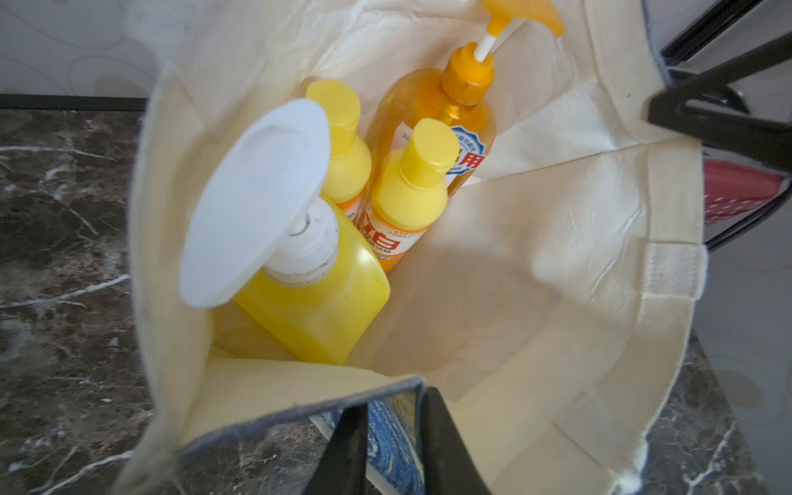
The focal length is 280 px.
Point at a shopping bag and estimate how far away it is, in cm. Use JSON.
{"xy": [554, 241], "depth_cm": 24.4}
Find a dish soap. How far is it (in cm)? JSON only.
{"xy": [317, 306], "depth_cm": 13.3}
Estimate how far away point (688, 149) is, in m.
0.168
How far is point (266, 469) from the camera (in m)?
0.280
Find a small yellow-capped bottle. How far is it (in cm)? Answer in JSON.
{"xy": [408, 201], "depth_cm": 16.8}
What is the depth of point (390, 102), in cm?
20.6
